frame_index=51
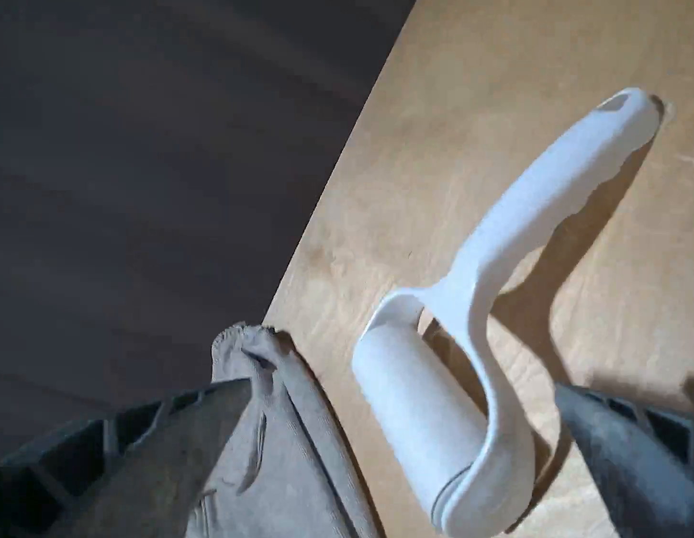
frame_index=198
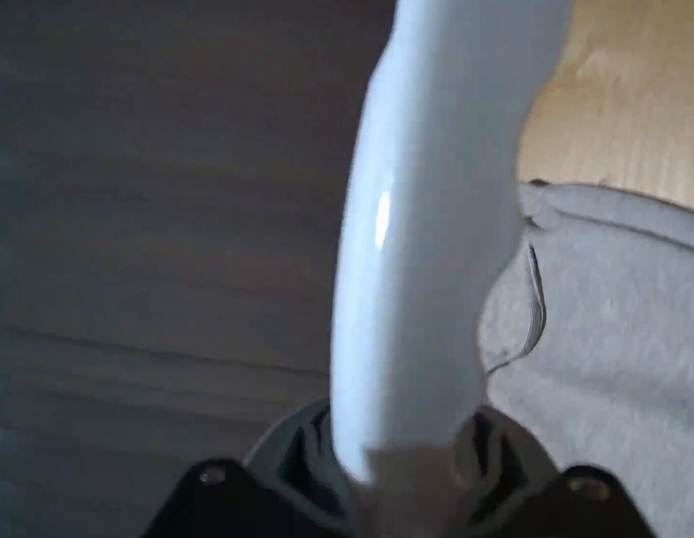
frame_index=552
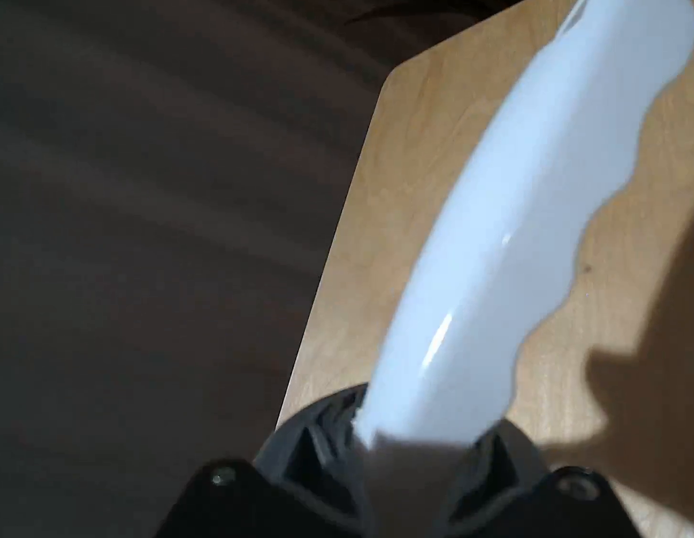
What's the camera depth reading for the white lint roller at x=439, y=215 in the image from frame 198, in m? 0.066 m
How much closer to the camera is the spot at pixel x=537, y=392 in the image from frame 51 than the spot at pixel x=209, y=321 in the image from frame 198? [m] 1.004 m
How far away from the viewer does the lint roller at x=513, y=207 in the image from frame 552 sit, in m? 0.072 m
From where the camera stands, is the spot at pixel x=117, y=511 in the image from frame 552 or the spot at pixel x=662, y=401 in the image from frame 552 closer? the spot at pixel x=662, y=401 in the image from frame 552
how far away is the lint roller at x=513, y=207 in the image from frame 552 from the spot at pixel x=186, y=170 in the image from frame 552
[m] 0.902 m
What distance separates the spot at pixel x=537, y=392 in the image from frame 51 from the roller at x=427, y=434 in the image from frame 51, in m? 0.051 m
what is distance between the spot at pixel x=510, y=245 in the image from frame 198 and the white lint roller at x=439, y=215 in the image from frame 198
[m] 0.014 m
